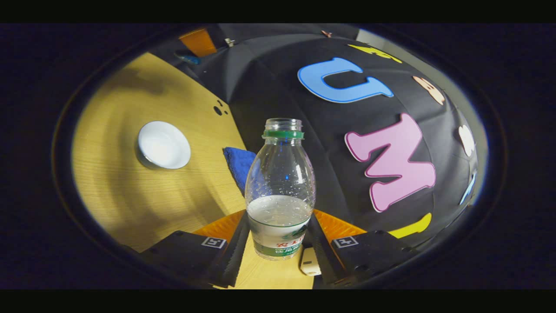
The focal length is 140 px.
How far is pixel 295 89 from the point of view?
0.561 metres

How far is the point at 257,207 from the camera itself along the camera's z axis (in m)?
0.112

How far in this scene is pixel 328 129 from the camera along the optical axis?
529 millimetres

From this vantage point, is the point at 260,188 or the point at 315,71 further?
the point at 315,71

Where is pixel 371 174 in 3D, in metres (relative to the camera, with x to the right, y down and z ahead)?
(0.370, 0.019, 0.462)

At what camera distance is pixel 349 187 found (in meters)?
0.503

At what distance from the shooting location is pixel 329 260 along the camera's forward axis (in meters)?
0.066

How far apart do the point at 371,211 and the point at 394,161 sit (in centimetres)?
24.3

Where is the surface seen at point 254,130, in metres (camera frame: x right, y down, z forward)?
(-0.096, -0.212, 0.649)

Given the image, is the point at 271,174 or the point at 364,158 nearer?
the point at 271,174

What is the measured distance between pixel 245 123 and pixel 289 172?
0.621 m

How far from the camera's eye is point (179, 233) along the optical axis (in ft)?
0.246

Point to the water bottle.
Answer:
(279, 187)

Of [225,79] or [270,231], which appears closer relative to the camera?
[270,231]

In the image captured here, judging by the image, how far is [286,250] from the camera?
0.403 feet

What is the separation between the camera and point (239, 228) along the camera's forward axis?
0.343ft

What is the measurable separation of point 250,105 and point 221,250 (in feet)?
2.273

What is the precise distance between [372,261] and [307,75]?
72.8cm
